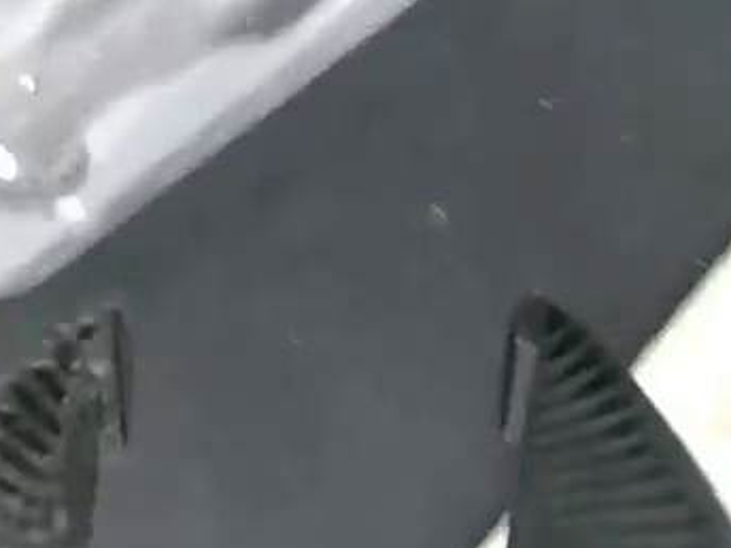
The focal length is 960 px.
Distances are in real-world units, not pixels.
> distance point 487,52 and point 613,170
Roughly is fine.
It's about 3 centimeters.
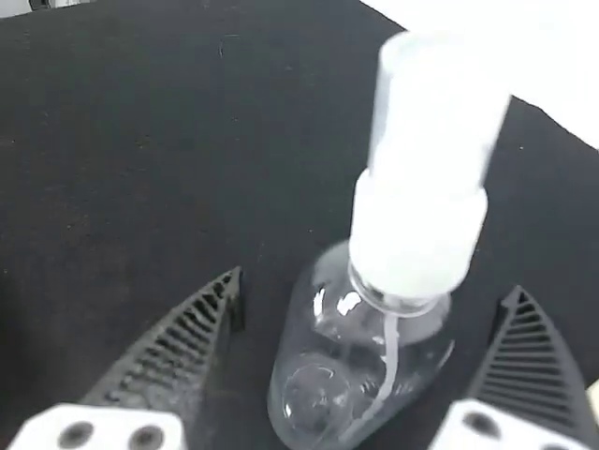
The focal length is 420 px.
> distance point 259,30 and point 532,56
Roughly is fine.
It's about 21 centimeters.
